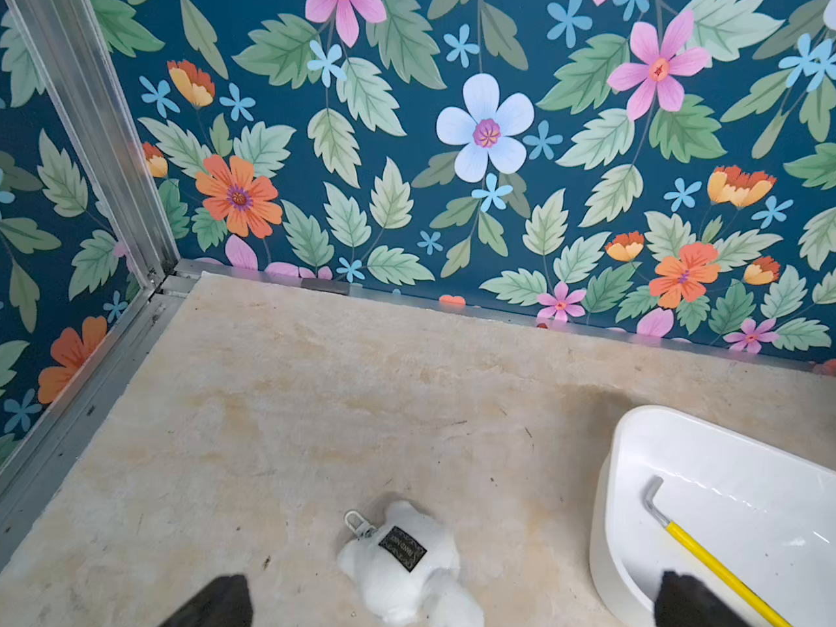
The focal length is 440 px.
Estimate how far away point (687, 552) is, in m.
0.357
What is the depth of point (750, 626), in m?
0.078
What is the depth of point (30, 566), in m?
0.290
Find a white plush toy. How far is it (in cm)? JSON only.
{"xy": [412, 578], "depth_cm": 28.2}
